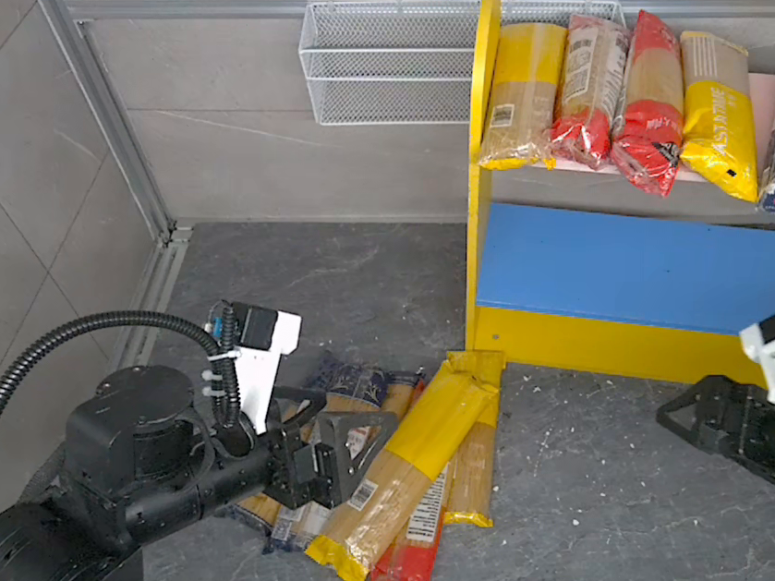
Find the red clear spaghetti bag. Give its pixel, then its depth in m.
(407, 563), 0.808 m
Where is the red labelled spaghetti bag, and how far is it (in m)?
(589, 144), 0.686 m
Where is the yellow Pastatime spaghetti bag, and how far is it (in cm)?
(725, 152), 68.1 cm
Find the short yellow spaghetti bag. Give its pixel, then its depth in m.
(471, 478), 0.893 m
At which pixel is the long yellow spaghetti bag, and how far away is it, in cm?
(351, 538), 80.5 cm
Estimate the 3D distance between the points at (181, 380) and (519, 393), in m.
0.66
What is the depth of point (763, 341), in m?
0.63
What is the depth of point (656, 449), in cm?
95.4
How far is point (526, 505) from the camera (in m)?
0.90
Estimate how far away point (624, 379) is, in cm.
101.8
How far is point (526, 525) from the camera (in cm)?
88.3
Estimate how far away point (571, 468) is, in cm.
93.8
